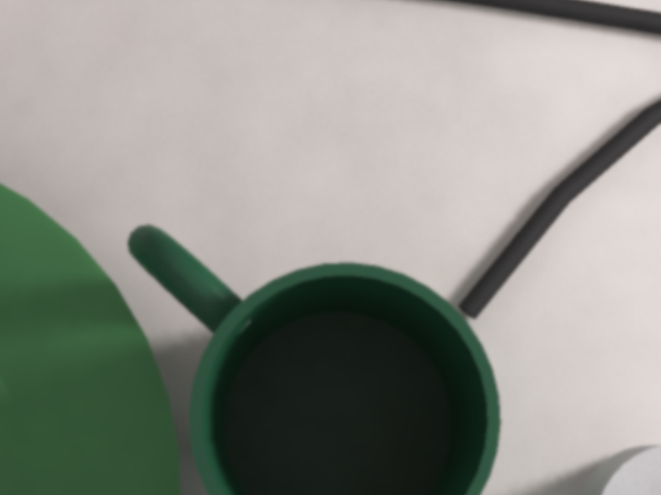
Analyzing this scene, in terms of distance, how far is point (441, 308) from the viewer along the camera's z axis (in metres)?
0.412

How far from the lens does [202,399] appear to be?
409 mm

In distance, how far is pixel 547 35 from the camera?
1.750 feet

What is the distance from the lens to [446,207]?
527 millimetres

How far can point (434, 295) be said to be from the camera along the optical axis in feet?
1.353
